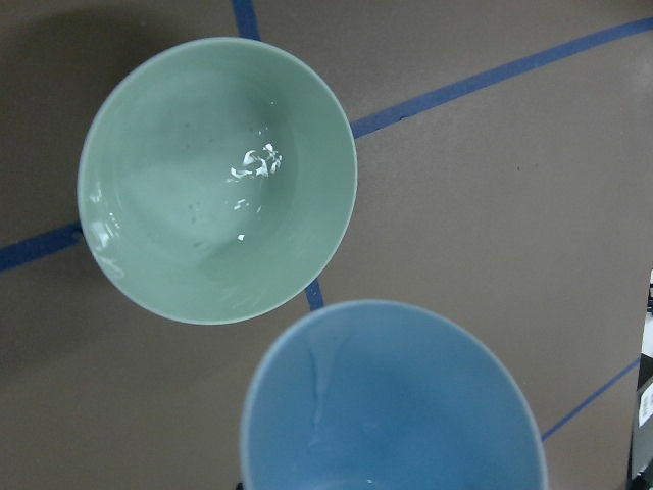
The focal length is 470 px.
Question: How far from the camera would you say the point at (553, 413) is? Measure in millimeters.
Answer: 416 millimeters

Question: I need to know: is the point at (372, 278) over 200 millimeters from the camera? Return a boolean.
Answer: true

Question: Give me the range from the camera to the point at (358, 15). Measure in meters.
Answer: 0.319 meters

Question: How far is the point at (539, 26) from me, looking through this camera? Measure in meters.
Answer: 0.397 meters

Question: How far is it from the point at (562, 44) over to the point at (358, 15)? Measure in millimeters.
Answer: 207 millimeters

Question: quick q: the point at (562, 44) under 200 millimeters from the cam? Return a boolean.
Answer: false

